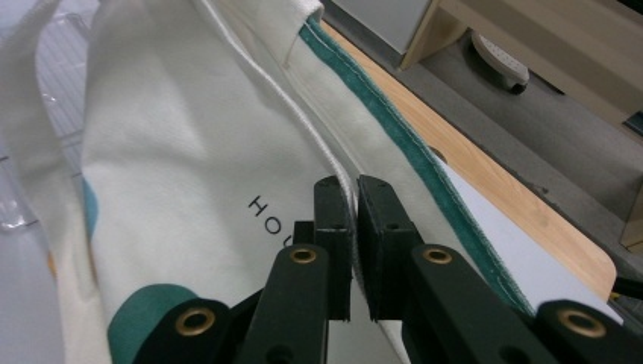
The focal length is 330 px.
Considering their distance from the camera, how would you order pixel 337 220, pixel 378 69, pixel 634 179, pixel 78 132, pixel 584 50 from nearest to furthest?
pixel 337 220, pixel 78 132, pixel 378 69, pixel 584 50, pixel 634 179

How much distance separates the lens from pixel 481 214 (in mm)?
368

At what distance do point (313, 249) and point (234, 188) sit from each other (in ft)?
0.354

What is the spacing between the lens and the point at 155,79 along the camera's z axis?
18.8 cm

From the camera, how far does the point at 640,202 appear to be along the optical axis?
1347 mm

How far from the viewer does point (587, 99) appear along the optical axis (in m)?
1.124

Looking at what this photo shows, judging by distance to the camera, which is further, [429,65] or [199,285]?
[429,65]

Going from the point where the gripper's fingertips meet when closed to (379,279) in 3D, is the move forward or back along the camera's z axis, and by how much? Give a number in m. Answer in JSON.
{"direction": "back", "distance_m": 0.036}

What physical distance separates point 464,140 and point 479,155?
1.16 inches

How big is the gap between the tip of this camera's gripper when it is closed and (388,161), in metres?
0.025

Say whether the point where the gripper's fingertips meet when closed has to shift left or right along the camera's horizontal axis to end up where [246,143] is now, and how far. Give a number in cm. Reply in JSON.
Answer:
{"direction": "left", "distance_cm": 4.6}

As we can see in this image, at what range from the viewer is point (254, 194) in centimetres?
16.5

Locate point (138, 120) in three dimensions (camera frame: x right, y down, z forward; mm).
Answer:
(-106, -36, 191)

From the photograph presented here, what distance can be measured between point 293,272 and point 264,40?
0.368 feet

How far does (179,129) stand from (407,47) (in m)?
1.506

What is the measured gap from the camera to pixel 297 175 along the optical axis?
15.1cm

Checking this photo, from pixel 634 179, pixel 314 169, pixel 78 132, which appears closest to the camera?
pixel 314 169

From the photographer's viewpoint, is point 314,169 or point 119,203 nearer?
point 314,169

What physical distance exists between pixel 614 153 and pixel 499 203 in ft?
5.437

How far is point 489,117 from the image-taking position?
1.495m

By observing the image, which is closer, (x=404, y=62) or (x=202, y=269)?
(x=202, y=269)

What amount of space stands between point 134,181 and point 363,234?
0.525ft

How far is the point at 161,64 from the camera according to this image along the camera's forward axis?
186 millimetres

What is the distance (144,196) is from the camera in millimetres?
190

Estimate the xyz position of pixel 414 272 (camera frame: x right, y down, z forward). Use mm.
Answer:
(19, 18, 67)

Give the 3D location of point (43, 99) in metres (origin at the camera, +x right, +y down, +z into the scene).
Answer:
(-0.255, -0.077, 0.301)

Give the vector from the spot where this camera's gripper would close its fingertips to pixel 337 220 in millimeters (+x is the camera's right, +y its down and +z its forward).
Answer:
(-5, 1, -30)
